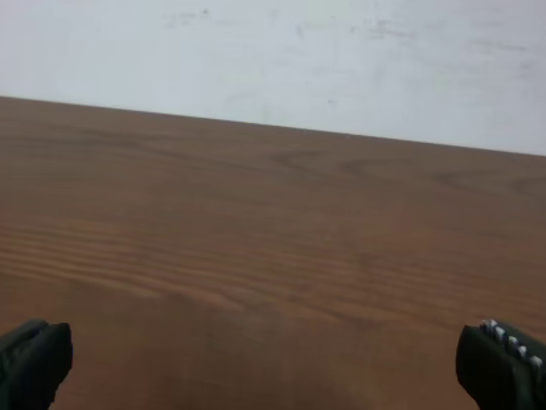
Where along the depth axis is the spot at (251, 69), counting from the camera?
It's about 57.5 cm away.
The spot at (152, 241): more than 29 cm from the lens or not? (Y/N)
Y.
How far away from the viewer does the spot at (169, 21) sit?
Depth: 55.2 cm.
